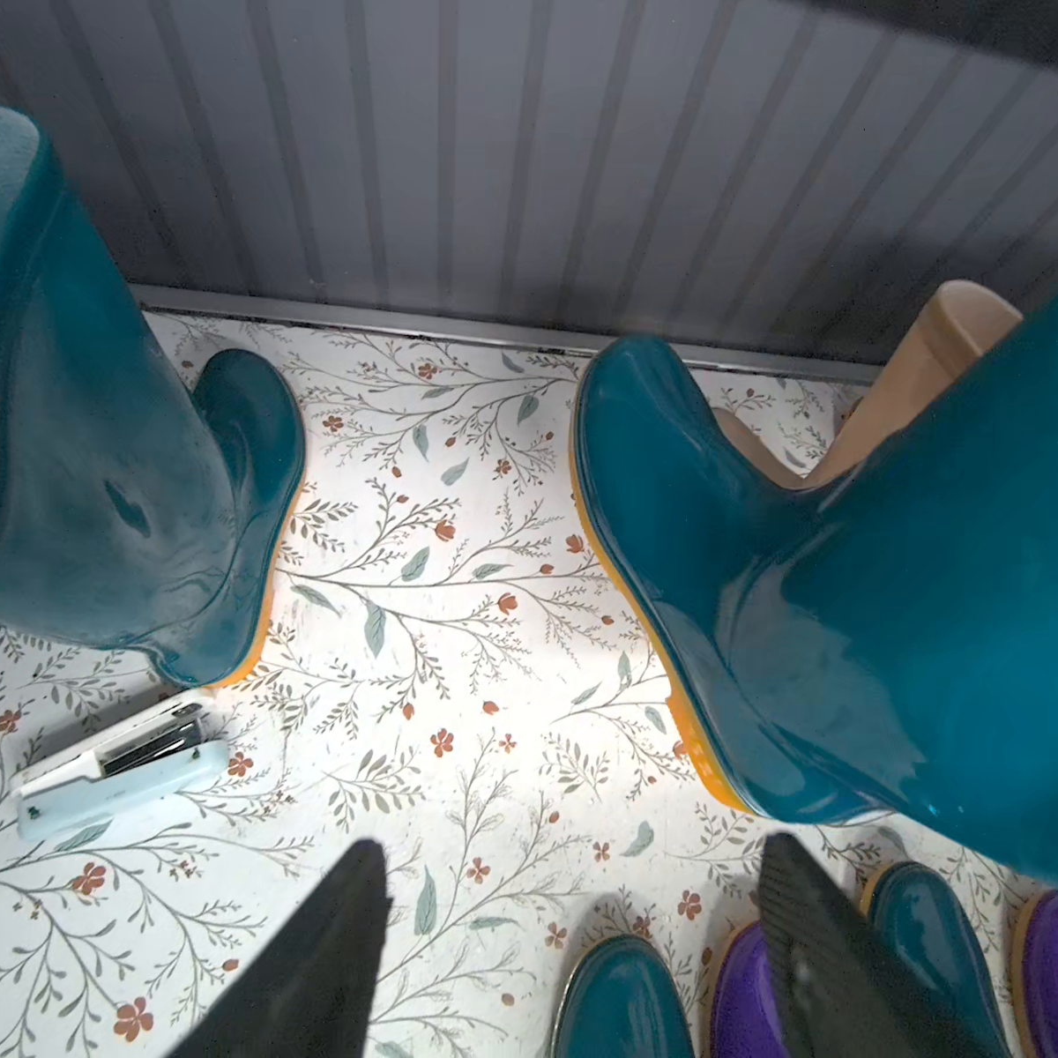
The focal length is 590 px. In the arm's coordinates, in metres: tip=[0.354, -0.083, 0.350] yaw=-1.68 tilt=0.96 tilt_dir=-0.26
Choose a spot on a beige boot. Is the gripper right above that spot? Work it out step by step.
Beige boot: at (966, 317)
Spot straight below the gripper: (466, 854)
Error right in the picture: about 0.206 m
Error up in the picture: about 0.213 m
Picture right, in the arm's axes = (cos(yaw), sin(yaw)) = (cos(-1.68), sin(-1.68)) = (-0.109, -0.994)
Picture up, in the arm's axes = (-sin(yaw), cos(yaw)) = (0.994, -0.109)
Move = error right * picture right + error up * picture up = 0.206 * (-0.109, -0.994) + 0.213 * (0.994, -0.109) = (0.189, -0.228) m
Target = tip + move = (0.354, -0.083) + (0.189, -0.228) = (0.543, -0.311) m
Distance to move = sqrt(0.189^2 + (-0.228)^2) = 0.296 m
Lined up (within 0.02 m)? 0.296 >= 0.02, so no
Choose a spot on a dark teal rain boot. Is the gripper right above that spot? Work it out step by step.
Dark teal rain boot: at (26, 487)
Spot straight below the gripper: (466, 854)
Error right in the picture: about -0.157 m
Error up in the picture: about 0.098 m
Picture right, in the arm's axes = (cos(yaw), sin(yaw)) = (cos(-1.68), sin(-1.68)) = (-0.109, -0.994)
Picture up, in the arm's axes = (-sin(yaw), cos(yaw)) = (0.994, -0.109)
Move = error right * picture right + error up * picture up = -0.157 * (-0.109, -0.994) + 0.098 * (0.994, -0.109) = (0.115, 0.145) m
Target = tip + move = (0.354, -0.083) + (0.115, 0.145) = (0.469, 0.062) m
Distance to move = sqrt(0.115^2 + 0.145^2) = 0.185 m
Lined up (within 0.02 m)? 0.185 >= 0.02, so no
